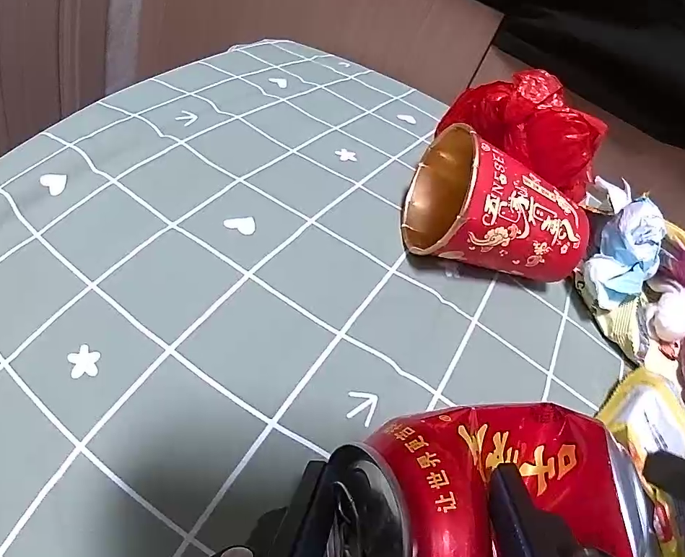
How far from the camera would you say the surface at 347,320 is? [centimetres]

19 cm

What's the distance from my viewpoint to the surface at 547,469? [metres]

0.10 m

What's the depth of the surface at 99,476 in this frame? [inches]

5 in

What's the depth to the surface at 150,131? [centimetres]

24 cm

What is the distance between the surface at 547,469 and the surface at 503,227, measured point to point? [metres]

0.12 m

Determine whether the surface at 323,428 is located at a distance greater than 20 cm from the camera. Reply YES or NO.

NO

